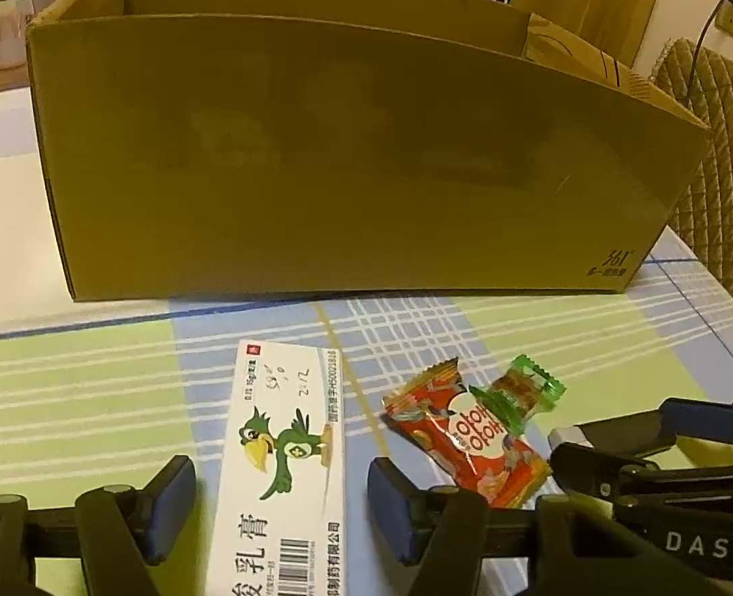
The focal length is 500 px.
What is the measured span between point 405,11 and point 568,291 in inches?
9.31

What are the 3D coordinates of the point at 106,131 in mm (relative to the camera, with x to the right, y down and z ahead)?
(-87, -60, 151)

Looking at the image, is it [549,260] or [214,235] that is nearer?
[214,235]

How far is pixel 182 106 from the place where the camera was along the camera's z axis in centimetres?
15.5

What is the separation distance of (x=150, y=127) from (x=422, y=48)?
0.099 m

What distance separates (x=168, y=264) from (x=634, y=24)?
3.291 ft

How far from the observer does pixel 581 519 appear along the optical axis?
0.085m

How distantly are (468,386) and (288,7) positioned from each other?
0.943ft

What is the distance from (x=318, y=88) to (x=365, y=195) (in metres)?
0.054

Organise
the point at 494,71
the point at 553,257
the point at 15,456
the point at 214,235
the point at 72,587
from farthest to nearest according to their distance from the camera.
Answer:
the point at 553,257
the point at 214,235
the point at 494,71
the point at 15,456
the point at 72,587

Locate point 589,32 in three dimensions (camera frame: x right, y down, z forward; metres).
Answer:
(0.419, -0.482, 0.759)

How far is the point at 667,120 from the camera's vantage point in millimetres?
214

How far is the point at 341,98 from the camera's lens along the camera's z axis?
17.0cm

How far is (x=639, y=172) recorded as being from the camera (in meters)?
0.236

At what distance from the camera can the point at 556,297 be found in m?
0.295

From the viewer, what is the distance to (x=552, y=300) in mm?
291

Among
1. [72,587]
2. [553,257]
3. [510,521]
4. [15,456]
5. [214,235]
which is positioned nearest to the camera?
[510,521]

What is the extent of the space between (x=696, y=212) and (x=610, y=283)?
0.625 meters

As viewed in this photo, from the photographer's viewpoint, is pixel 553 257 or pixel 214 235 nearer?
pixel 214 235

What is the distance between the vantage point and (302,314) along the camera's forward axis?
235 mm

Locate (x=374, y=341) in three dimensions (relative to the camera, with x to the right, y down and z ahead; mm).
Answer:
(4, 20, 233)

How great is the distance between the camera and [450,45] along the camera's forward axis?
164mm

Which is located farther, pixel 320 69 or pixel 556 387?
pixel 556 387
